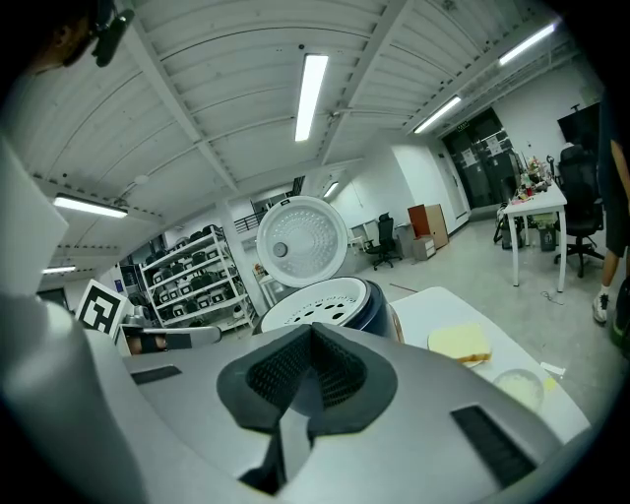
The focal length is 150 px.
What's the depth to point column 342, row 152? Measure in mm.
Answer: 3106 millimetres
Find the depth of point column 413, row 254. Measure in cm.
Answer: 260.7 centimetres
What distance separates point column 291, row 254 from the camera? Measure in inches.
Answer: 17.1 inches
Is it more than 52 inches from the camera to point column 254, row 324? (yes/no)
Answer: yes
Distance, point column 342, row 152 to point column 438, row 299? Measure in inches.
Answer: 144.4 inches
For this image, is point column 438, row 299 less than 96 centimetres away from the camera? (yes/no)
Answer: yes
